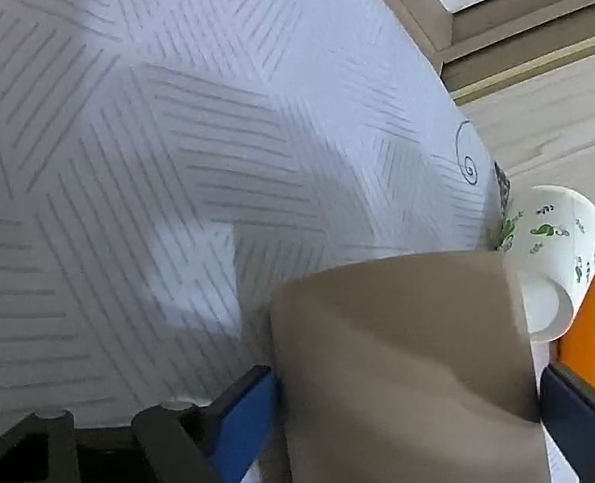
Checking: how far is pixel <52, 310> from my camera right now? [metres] 0.129 metres
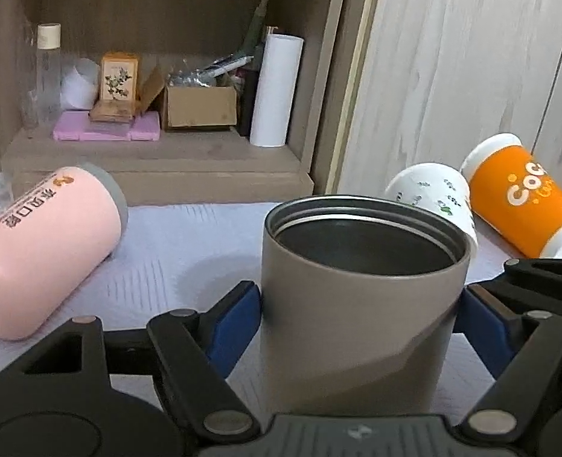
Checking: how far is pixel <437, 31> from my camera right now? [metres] 0.556 metres
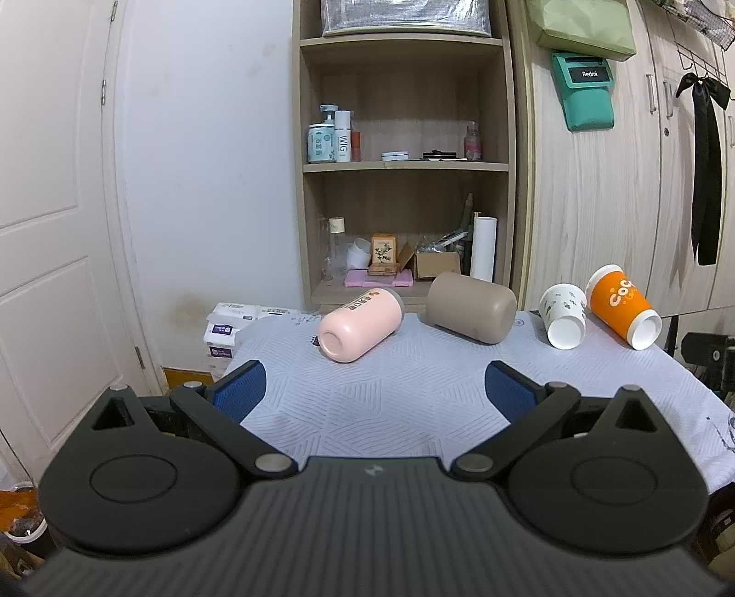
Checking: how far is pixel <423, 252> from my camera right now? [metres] 0.919 metres
